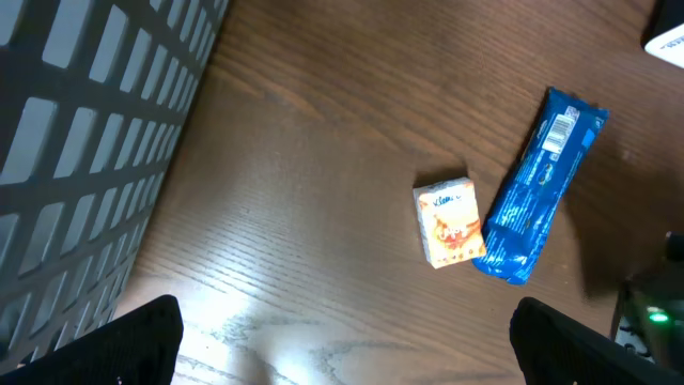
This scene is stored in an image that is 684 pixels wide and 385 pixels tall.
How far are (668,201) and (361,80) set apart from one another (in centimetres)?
36.4

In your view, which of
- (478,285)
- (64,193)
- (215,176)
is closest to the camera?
(64,193)

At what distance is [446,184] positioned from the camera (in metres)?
0.318

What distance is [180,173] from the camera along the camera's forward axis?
306 millimetres

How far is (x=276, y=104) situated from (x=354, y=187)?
10.4 cm

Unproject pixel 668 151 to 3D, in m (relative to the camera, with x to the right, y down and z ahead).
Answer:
(0.350, -0.045, 0.371)

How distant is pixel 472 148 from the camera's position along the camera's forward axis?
34.0 cm

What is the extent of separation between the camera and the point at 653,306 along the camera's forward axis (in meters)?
0.210

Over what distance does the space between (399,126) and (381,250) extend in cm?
12.0

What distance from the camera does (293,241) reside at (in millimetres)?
326

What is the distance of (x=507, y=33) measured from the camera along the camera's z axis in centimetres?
33.3

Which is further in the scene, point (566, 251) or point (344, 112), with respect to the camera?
point (566, 251)

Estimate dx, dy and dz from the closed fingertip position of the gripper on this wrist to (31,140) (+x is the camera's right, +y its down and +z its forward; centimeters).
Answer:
(-9.7, -5.0, 1.2)

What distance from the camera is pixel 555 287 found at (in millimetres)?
370

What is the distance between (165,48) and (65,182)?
0.304 ft

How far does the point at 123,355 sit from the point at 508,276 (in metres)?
0.343

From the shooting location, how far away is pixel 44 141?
0.113m

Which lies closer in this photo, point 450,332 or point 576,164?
point 576,164

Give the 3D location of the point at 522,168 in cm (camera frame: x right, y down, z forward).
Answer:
(17.1, -2.4, 33.2)

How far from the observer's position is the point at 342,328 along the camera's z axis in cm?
34.2

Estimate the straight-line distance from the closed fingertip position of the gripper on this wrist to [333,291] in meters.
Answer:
0.250

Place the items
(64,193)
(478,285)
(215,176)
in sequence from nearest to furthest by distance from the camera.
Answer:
1. (64,193)
2. (215,176)
3. (478,285)

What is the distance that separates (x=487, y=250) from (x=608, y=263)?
0.157m

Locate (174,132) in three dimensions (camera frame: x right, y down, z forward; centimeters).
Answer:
(-13.7, -4.9, 27.8)

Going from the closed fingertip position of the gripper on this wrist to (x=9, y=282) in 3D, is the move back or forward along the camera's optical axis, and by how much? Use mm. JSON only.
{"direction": "forward", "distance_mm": 27}

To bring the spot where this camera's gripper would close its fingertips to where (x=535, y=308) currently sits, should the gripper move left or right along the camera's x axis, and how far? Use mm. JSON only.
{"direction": "right", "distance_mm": 48}

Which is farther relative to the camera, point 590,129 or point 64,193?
point 590,129
